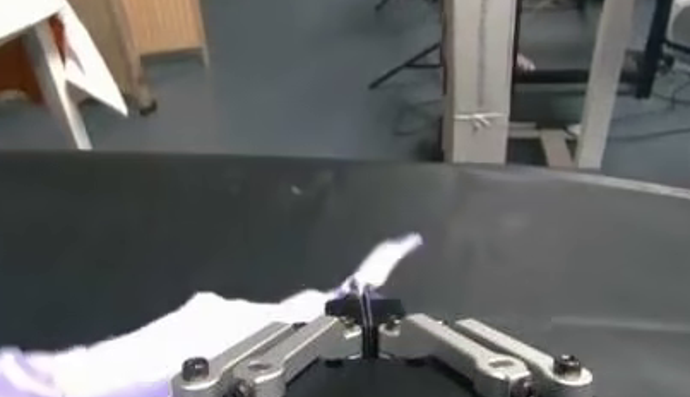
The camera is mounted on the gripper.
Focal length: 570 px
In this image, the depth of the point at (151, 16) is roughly 246.4 cm.
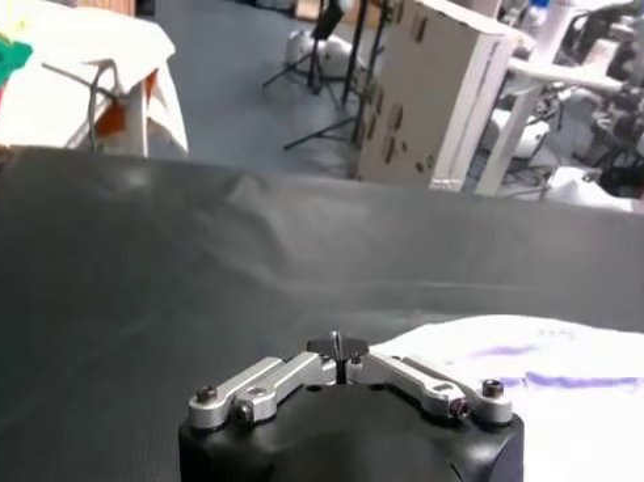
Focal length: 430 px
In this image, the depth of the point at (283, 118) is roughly 268.6 cm.
